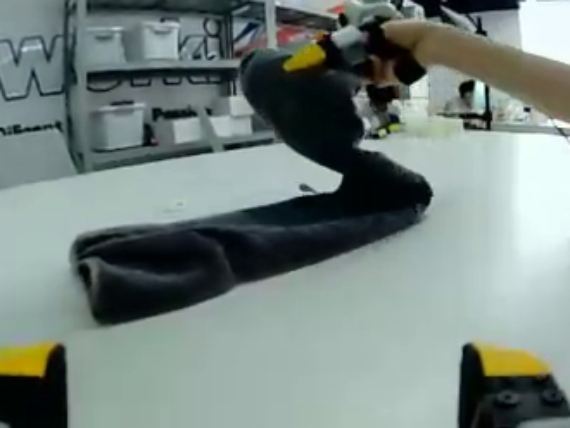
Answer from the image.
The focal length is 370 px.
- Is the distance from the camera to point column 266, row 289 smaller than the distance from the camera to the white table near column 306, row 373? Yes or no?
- no
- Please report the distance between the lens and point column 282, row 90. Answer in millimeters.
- 424 millimeters
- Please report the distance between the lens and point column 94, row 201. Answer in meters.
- 0.65 meters
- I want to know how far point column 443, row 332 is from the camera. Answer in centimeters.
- 22 centimeters
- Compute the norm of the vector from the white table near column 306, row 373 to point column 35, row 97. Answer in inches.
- 103 inches
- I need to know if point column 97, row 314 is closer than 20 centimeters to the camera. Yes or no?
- no
